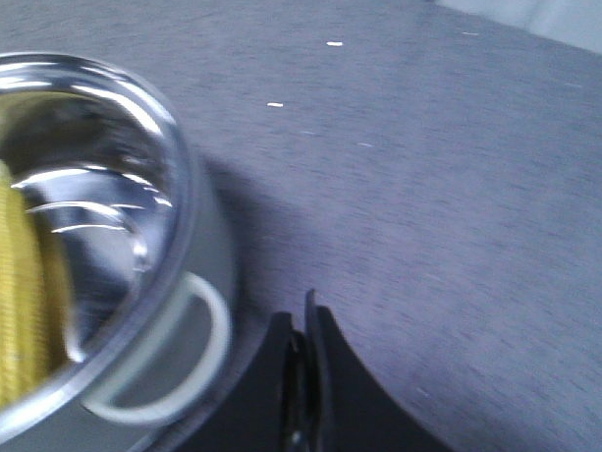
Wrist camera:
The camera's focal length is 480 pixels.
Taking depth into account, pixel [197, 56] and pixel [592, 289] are 39.1 centimeters apart.
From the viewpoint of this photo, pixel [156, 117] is 25.5 centimeters away.
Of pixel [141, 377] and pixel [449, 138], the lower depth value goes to pixel [141, 377].
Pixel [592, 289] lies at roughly 34.6 centimeters from the camera.
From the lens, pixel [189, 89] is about 45.0 centimeters away.
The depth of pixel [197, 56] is 47.1 centimeters.
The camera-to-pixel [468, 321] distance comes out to 33.7 centimeters.
